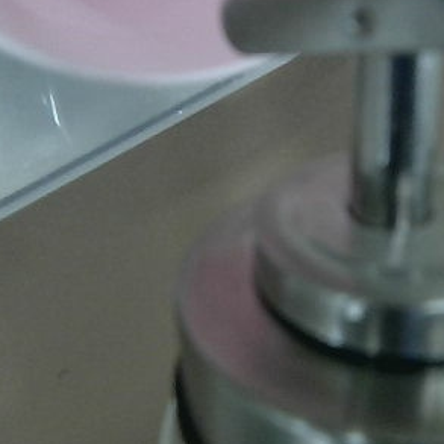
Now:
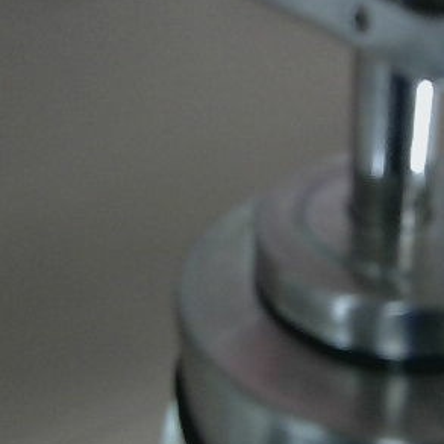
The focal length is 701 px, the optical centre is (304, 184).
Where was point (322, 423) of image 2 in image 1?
moved
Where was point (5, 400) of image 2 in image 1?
out of view
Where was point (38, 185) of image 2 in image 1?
[163, 386]
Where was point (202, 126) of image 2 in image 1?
hidden
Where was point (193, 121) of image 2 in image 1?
hidden
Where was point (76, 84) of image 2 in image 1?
[178, 281]
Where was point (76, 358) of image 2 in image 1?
out of view
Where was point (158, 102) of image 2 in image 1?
hidden
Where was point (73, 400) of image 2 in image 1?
out of view
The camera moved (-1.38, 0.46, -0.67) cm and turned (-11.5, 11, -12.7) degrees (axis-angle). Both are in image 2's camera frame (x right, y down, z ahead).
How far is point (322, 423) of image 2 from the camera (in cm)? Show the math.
Same point in image 1: it moved, so can't triangulate
Depth ≈ 8.8 cm
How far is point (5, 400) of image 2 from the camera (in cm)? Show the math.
Same point in image 1: out of view, so can't triangulate
Depth ≈ 36.4 cm
